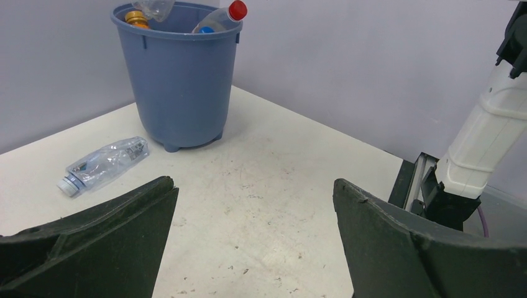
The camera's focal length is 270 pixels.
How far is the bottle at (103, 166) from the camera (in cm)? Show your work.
Real size ≈ 6.3 cm
Opposite edges: (94, 152), (111, 179)
Size in the image = √((111 − 94)² + (179 − 152)²) = 32 px
Distance from the camera = focal length × real size ÷ size in the image = 270 × 6.3 ÷ 32 = 53.2 cm
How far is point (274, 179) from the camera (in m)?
0.595
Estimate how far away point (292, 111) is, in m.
0.840
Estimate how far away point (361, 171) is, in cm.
66.0
